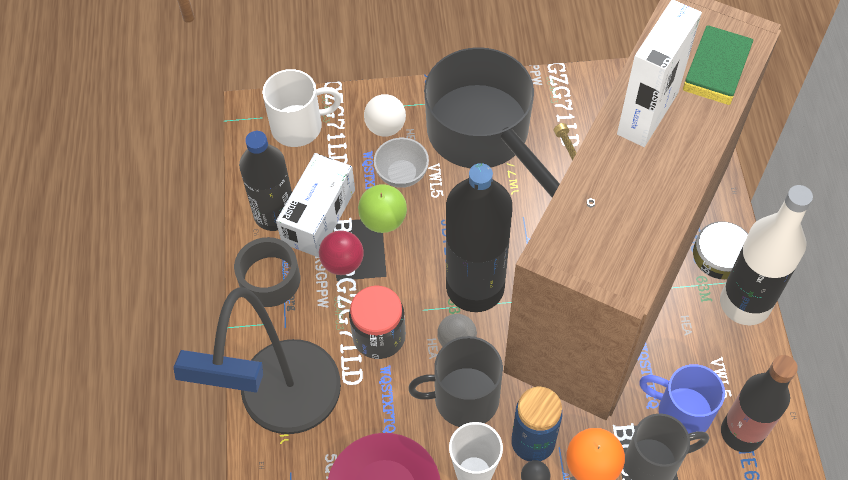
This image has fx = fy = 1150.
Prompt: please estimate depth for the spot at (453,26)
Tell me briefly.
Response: Approximately 2.74 m.

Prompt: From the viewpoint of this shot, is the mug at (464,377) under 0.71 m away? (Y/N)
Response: N

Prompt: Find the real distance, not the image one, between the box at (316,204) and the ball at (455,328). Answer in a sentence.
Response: It comes to 0.28 m.

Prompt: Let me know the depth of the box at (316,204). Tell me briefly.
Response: Looks like 1.72 m.

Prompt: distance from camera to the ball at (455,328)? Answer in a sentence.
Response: Its depth is about 1.63 m.

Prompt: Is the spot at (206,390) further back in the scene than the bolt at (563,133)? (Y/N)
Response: Y

